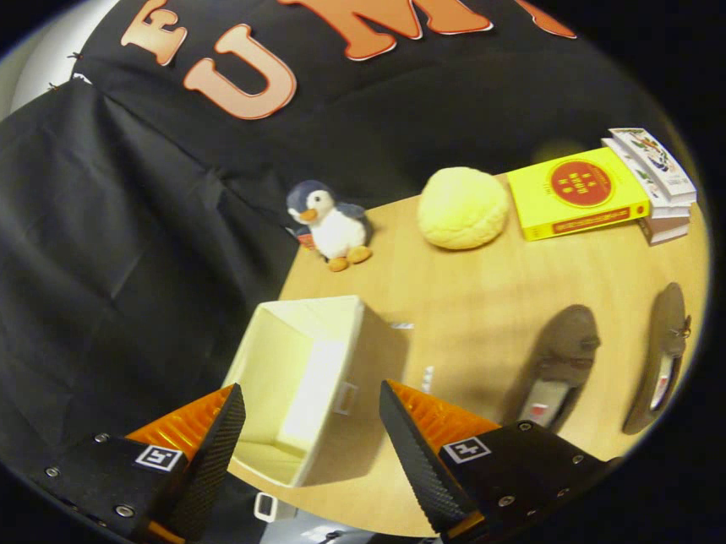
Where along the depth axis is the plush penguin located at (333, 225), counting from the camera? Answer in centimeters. 58.6 centimeters
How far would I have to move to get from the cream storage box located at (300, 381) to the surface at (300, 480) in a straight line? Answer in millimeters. 297 millimeters
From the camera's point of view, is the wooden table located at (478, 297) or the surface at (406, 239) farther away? the surface at (406, 239)
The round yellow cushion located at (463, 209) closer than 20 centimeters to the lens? no
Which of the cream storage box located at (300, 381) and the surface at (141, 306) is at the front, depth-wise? the cream storage box located at (300, 381)
